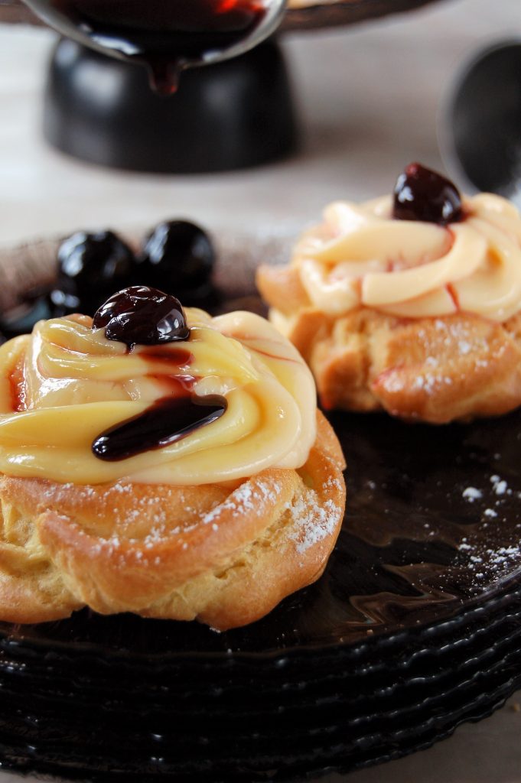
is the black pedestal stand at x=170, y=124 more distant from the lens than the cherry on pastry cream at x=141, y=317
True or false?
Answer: True.
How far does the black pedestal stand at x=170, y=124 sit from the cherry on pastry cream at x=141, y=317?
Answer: 26.1 centimeters.
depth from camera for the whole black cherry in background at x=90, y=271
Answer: 40.7 centimeters.
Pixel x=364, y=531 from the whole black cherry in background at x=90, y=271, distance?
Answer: 12.2 centimeters.
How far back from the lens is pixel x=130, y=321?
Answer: 30.5 centimeters.
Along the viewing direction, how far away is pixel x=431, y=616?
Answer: 29.2 centimeters.
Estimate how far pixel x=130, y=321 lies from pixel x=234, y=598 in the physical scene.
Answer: 6.0 centimeters.
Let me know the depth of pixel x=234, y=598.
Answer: 29.2 centimeters.
